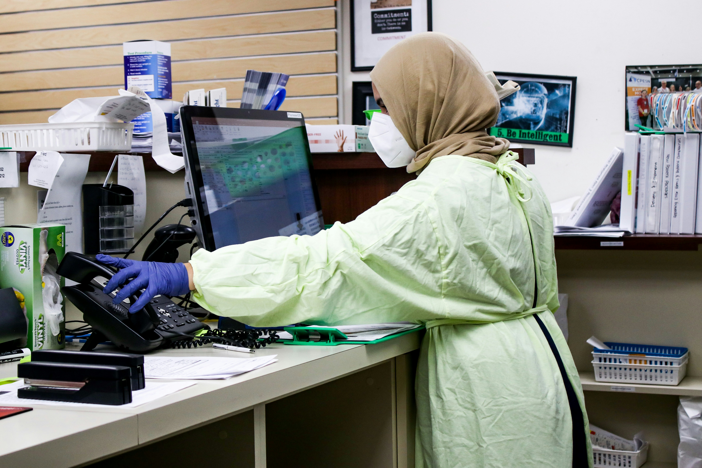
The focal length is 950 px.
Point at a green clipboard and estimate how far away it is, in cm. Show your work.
Location: (333, 336)
Edge pixels: (282, 342), (422, 329)
Size in pixels = sqrt((422 - 282)^2 + (342 - 329)^2) = 141 px
Actual size: about 25.8 cm
Distance = focal length * actual size / size in pixels = 950 * 25.8 / 141 = 173.8 cm
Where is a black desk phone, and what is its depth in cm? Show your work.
Location: (119, 315)
Edge pixels: (57, 271), (189, 339)
Size in pixels = sqrt((189 - 57)^2 + (339 - 271)^2) = 148 px
Actual size: about 26.1 cm
Distance = focal length * actual size / size in pixels = 950 * 26.1 / 148 = 167.5 cm
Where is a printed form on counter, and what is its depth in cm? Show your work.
Location: (201, 367)
Edge pixels: (144, 368), (276, 360)
Size in pixels = sqrt((276 - 144)^2 + (368 - 360)^2) = 132 px
Actual size: about 21.5 cm
Distance = focal length * actual size / size in pixels = 950 * 21.5 / 132 = 154.7 cm
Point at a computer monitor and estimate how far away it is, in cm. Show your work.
Location: (248, 175)
Edge pixels: (194, 106), (297, 234)
Size in pixels = sqrt((297 - 194)^2 + (234 - 106)^2) = 164 px
Actual size: about 35.7 cm
Distance = focal length * actual size / size in pixels = 950 * 35.7 / 164 = 206.8 cm
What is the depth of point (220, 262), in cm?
165.7
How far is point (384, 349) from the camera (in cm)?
176.3
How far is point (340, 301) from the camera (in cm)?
169.2
